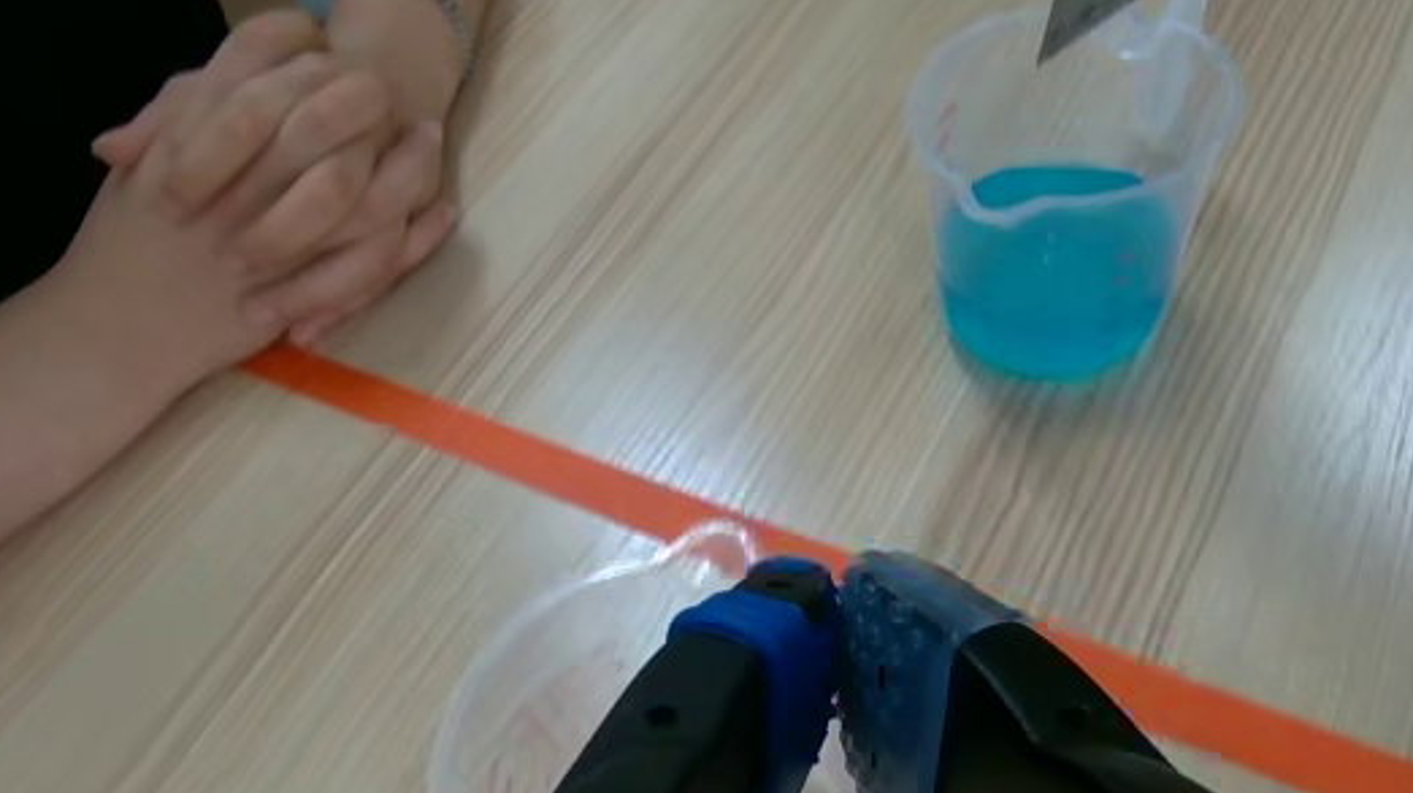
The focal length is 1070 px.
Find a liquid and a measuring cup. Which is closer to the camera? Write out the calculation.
Liquid: at (1054, 299), depth ~ 31.8 cm
Measuring cup: at (1073, 169), depth ~ 36.7 cm
Comparison: 31.8 < 36.7
Answer: liquid
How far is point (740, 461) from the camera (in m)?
0.36
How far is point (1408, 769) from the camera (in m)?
0.27
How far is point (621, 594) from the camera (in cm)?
24.0
